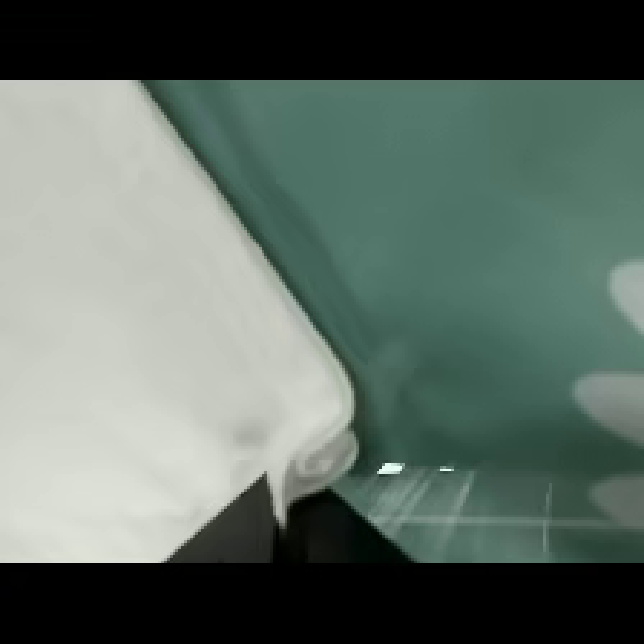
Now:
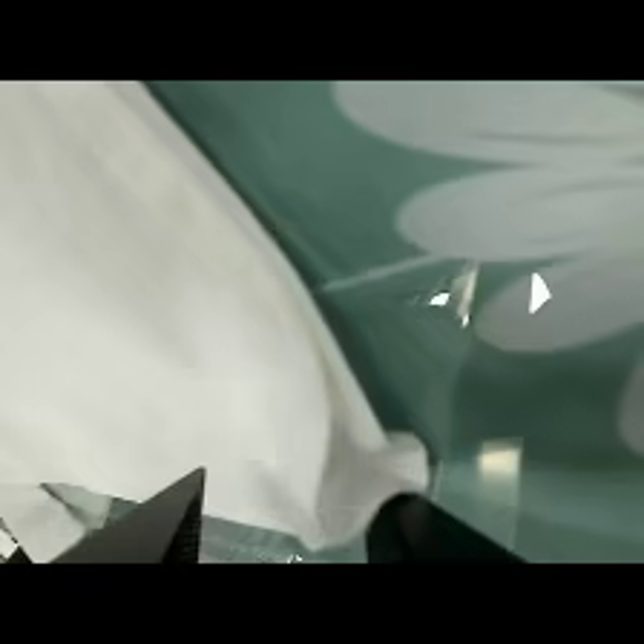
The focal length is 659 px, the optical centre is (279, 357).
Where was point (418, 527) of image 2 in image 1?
on the gripper
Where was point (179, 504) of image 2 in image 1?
on the gripper
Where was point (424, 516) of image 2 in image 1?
on the gripper
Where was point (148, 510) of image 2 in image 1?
on the gripper
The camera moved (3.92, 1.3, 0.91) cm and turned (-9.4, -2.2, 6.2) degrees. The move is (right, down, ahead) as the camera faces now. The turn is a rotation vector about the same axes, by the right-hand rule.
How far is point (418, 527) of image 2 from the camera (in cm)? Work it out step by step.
Match in image 1: it moves with the camera, so can't triangulate
Depth ≈ 15.1 cm
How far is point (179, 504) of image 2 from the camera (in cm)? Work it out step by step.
Match in image 1: it moves with the camera, so can't triangulate
Depth ≈ 16.3 cm
